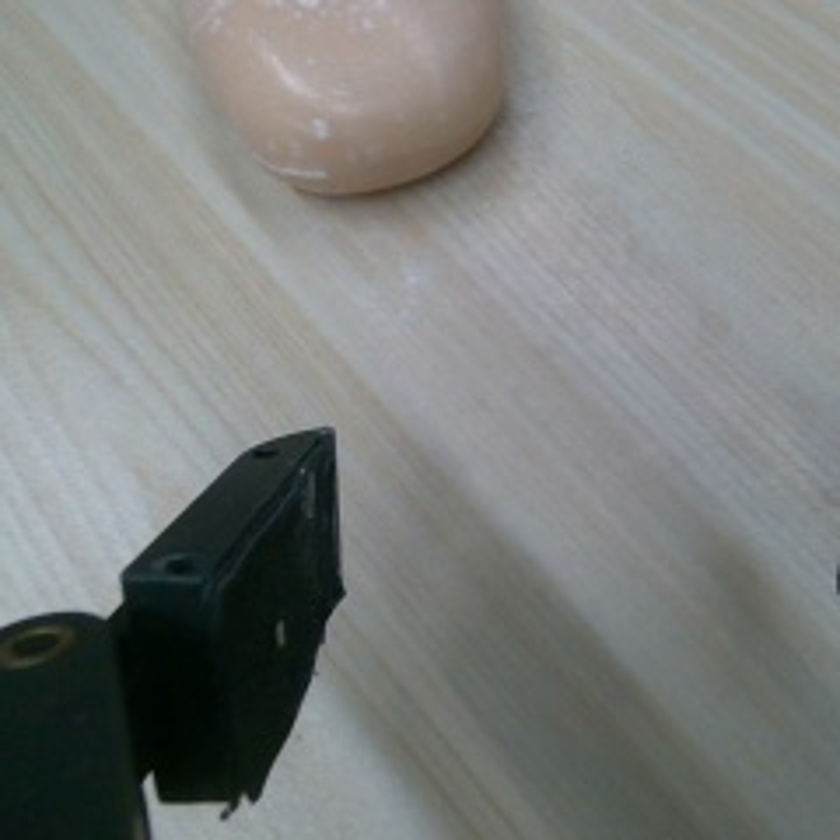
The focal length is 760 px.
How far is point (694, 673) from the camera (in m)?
0.120
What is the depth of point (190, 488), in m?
0.132
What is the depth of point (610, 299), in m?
0.138
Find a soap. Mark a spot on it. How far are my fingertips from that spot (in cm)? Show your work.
Where the fingertips would meet: pixel (576, 463), depth ≈ 11.2 cm
Soap: pixel (348, 85), depth ≈ 12.5 cm
Forward = object depth - fingertip depth = 12.5 - 11.2 = 1.3 cm
Right of the fingertips ≈ -3.7 cm
Down from the fingertips ≈ -6.2 cm
Distance = √(forward² + right² + down²) = √(1.3² + (-3.7)² + (-6.2)²) = 7.3 cm
